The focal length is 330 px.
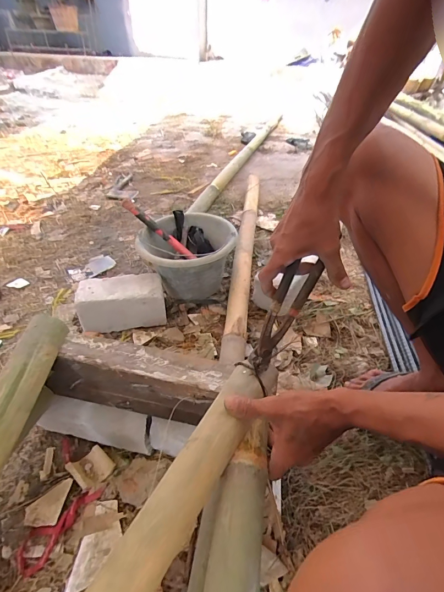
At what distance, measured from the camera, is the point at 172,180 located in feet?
5.232

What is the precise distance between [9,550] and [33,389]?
250mm

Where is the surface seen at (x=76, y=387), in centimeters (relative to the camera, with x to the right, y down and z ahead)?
(-23.9, 14.9, 55.0)

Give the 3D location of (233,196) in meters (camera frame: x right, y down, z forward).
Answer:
(0.051, -0.443, 1.445)

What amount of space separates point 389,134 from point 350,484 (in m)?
0.533

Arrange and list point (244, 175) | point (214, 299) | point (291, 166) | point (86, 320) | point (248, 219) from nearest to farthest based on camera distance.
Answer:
point (86, 320) < point (214, 299) < point (248, 219) < point (244, 175) < point (291, 166)

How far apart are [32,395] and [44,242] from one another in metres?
0.898

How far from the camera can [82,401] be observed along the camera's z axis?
0.579m

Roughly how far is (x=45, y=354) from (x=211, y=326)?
16.91 inches

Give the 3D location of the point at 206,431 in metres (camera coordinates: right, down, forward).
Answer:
(-0.018, 0.163, 0.397)

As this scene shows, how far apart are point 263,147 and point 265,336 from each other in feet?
6.492

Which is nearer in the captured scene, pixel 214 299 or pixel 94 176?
pixel 214 299

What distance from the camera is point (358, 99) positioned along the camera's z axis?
352mm

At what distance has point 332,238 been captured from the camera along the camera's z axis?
0.410 meters

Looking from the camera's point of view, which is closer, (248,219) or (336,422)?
(336,422)

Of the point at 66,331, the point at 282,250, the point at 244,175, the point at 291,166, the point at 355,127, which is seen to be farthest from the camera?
the point at 291,166

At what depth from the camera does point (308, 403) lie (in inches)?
14.62

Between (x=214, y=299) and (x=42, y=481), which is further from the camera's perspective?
(x=214, y=299)

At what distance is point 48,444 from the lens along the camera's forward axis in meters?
0.607

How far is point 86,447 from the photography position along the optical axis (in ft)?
1.972

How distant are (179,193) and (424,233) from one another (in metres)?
1.172

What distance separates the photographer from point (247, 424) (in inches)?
16.70

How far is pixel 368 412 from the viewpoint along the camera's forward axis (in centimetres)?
32.4
